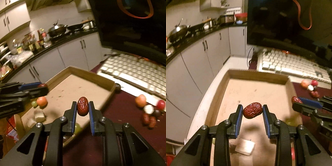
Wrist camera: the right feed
<question>Find the distance between the spot at (222, 56) and the camera. In mm, please. Roughly is fine. Answer in a sentence.</question>
<answer>It's roughly 1372 mm from the lens.</answer>
<question>Give the depth of the wooden tray located at (259, 92) relative to the camera. In mm, please. Roughly is fine. Answer in a sentence.</question>
<answer>That's 233 mm.</answer>
<question>Compute the depth of the wrinkled red date located at (252, 110) in camera coordinates. In mm, please. Roughly is fine. Answer in a sentence.</question>
<answer>I'd say 109 mm.</answer>
<question>So how far away from us is the spot at (240, 67) in this picture? In mm, please. Roughly is fine. Tell me briefly.</question>
<answer>About 1507 mm.</answer>
<question>Which object has the greater depth, the spot at (309, 44) or the spot at (243, 35)? Answer in a sentence.</question>
<answer>The spot at (243, 35) is deeper.</answer>
<question>How far is the spot at (222, 56) located from the wrinkled red date located at (252, 110)? In mm, please. Roughly is fine. Tell me briefly.</question>
<answer>Roughly 1463 mm in a straight line.</answer>
<question>Distance from camera: which is greater, the spot at (216, 40) or the spot at (200, 125)? Answer in a sentence.</question>
<answer>That's the spot at (216, 40).</answer>
<question>In this picture, how far from the camera is the spot at (258, 57)? In mm, please. Roughly is fine. Tell me briefly.</question>
<answer>337 mm or so.</answer>
